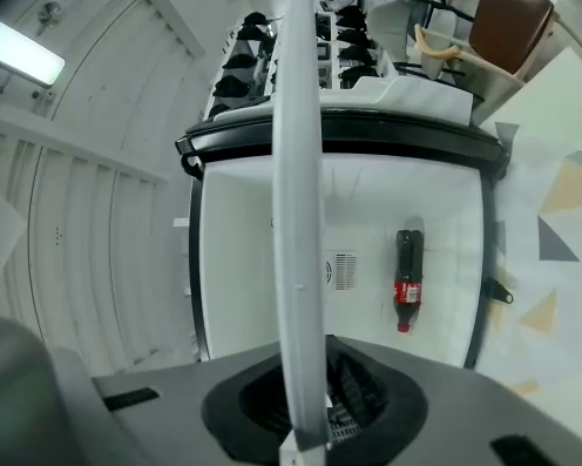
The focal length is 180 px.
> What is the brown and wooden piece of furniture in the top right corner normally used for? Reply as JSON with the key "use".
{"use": "sitting on"}
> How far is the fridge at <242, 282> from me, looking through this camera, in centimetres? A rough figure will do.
34 centimetres or so.
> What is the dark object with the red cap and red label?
a bottle of cola
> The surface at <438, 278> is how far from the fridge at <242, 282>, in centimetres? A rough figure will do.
That's roughly 39 centimetres.
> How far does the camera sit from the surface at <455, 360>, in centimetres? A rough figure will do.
Roughly 17 centimetres.
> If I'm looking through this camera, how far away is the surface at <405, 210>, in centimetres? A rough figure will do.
About 35 centimetres from the camera.
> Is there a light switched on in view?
Yes, at the top left.
